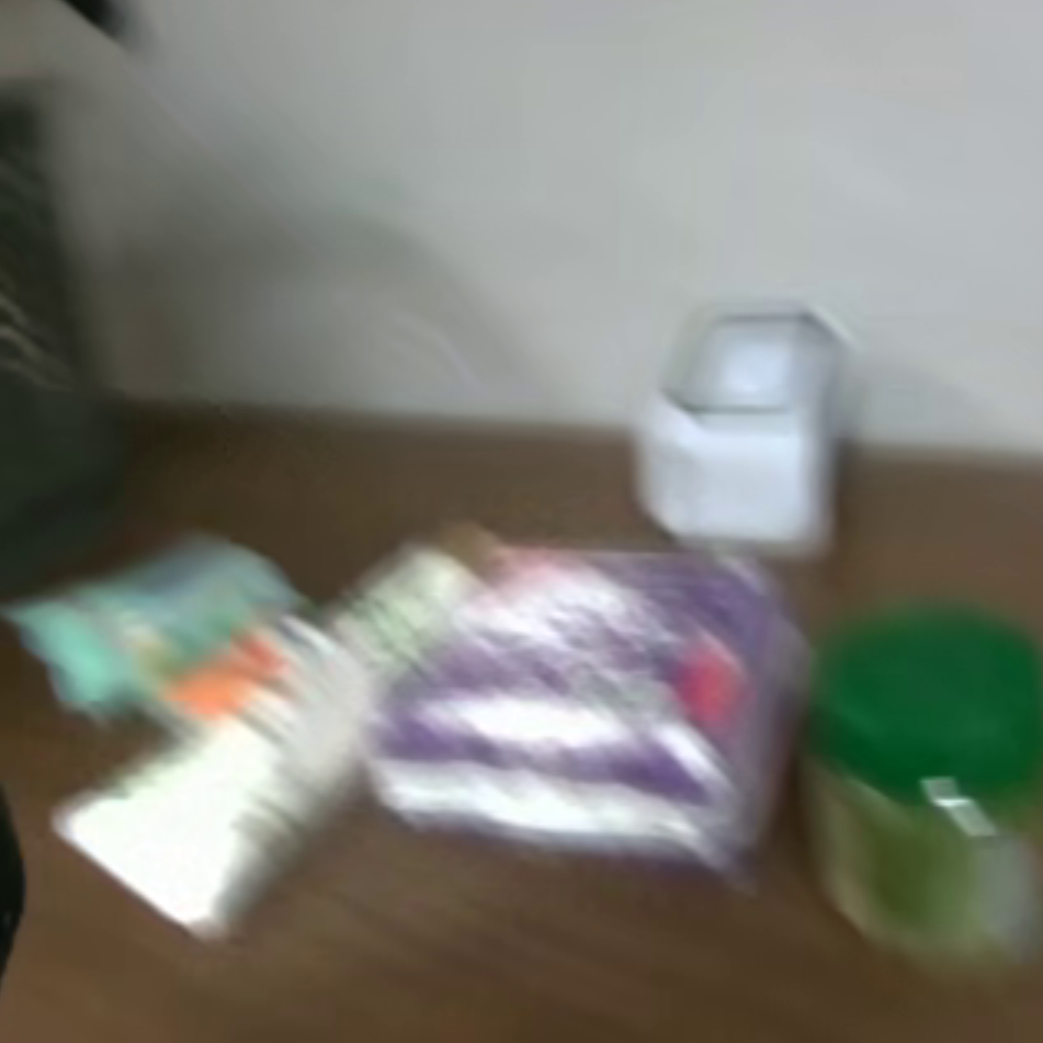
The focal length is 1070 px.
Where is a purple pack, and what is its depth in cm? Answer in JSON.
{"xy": [587, 728], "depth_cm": 35.0}
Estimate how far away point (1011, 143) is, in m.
0.545
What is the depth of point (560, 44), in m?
0.646
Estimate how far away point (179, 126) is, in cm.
83.2
